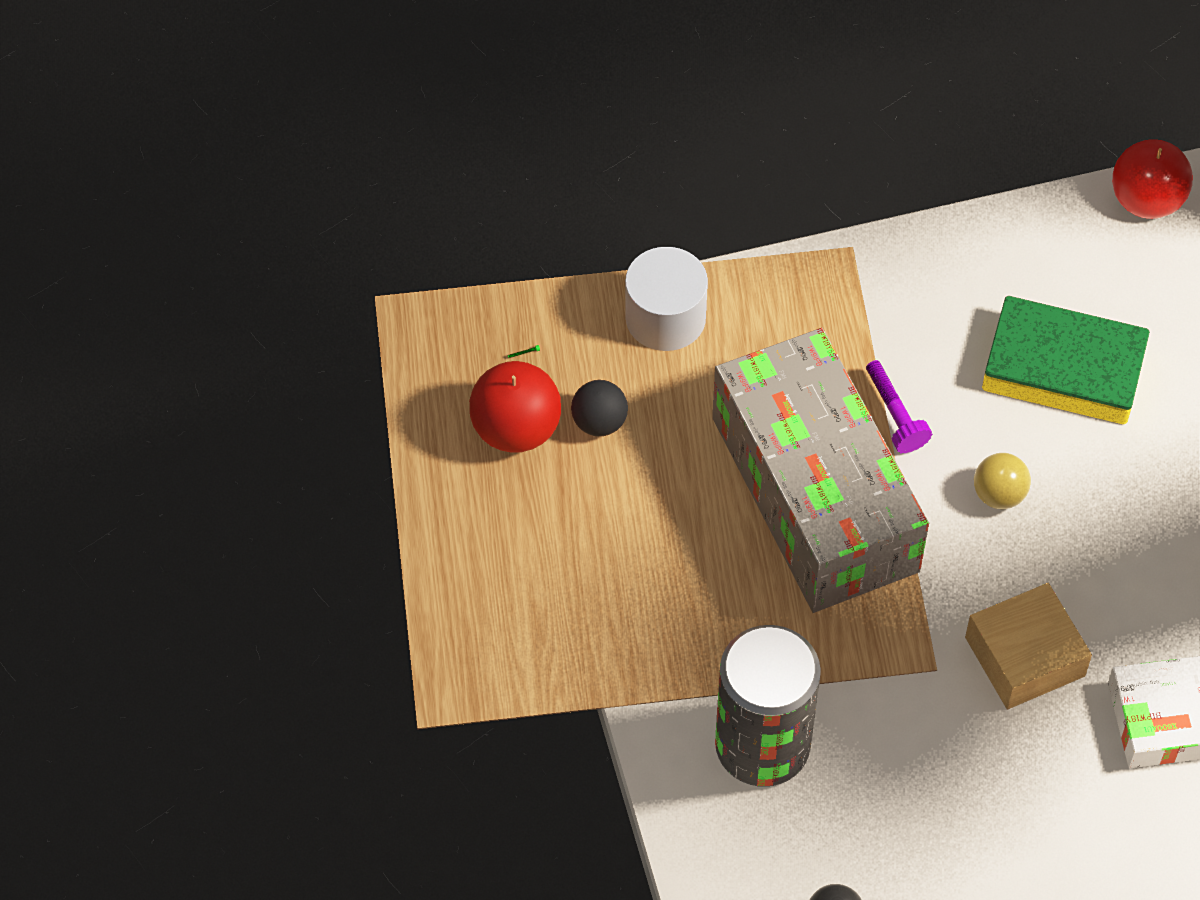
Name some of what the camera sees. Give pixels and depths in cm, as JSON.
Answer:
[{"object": "can", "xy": [766, 705], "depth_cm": 193.2}, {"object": "sponge", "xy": [1066, 359], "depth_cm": 217.7}]

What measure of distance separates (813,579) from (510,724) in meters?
1.058

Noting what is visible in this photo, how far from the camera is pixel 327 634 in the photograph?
3130 mm

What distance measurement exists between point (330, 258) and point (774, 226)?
508 millimetres

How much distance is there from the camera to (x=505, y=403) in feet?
6.960

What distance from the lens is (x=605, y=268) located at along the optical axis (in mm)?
3364

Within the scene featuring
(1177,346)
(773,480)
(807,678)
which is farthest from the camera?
(1177,346)

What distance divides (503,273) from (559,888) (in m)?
0.747

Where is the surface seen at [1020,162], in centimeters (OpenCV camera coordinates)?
(48.7, -33.3, 343.6)

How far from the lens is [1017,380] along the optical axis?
7.117 feet

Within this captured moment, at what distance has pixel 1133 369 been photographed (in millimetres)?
2172

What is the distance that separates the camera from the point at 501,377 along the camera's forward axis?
213.1cm

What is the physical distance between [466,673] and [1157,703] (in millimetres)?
478

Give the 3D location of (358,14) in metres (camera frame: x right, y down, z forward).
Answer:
(-0.289, -0.521, 3.551)

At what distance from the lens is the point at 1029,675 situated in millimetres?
2039

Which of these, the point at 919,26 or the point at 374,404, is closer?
the point at 374,404

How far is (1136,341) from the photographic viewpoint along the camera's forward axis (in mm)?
2185

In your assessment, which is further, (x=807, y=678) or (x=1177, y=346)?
(x=1177, y=346)
